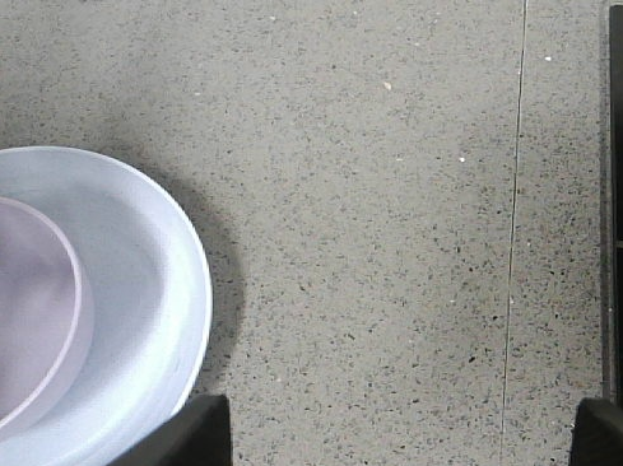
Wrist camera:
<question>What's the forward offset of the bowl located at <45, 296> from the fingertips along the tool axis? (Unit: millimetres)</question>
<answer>~229 millimeters.</answer>
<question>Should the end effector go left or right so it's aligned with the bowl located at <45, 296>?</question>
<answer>Left.</answer>
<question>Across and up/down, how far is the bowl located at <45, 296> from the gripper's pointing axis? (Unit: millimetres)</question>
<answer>Left: 199 millimeters, down: 60 millimeters.</answer>
